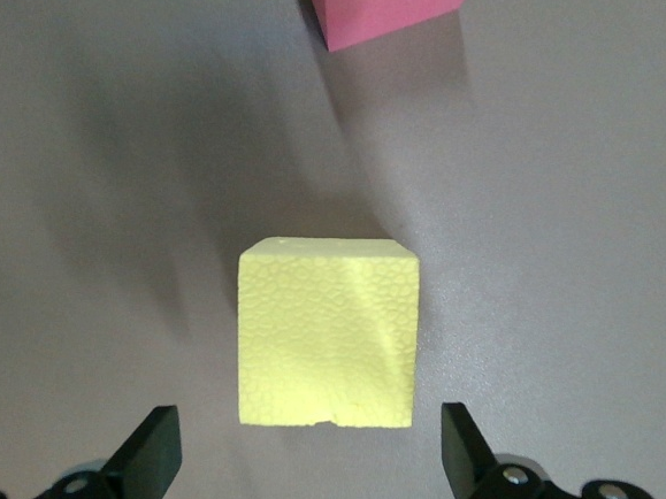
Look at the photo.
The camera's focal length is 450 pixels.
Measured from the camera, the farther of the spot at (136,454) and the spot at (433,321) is the spot at (433,321).
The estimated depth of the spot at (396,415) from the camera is 15 centimetres.
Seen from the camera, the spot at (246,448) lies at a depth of 22 centimetres.
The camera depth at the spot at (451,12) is 19 centimetres.
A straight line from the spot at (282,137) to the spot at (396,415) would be 13 centimetres long.
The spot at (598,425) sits 21 centimetres from the camera.
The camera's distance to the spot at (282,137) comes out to 20 centimetres.
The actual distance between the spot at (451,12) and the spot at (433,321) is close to 14 centimetres.
